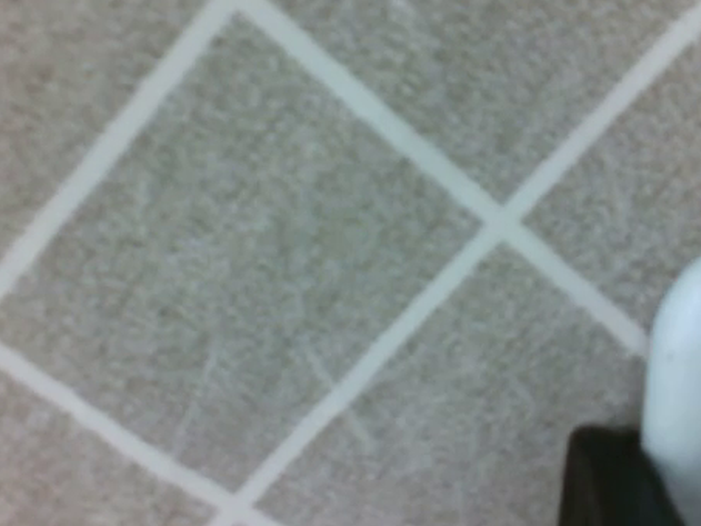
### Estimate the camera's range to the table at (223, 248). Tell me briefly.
Looks like 10.3 cm.

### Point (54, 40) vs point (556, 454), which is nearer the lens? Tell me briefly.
It's point (54, 40).

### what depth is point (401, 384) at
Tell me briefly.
About 11.2 cm from the camera.

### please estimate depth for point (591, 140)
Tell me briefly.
About 10.4 cm.

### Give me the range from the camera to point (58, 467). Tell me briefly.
Its depth is about 11.0 cm.

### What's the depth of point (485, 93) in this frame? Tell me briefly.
Maybe 10.1 cm.

